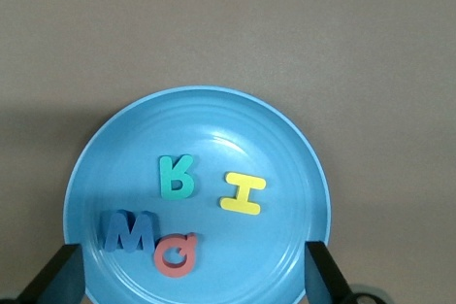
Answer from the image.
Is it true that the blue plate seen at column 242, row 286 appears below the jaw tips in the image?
Yes.
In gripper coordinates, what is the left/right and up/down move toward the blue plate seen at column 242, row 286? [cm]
The gripper should go 3.0 cm to the right and 9.4 cm down.
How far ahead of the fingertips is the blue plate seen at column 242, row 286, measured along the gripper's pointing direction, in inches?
Still 4.8 in.
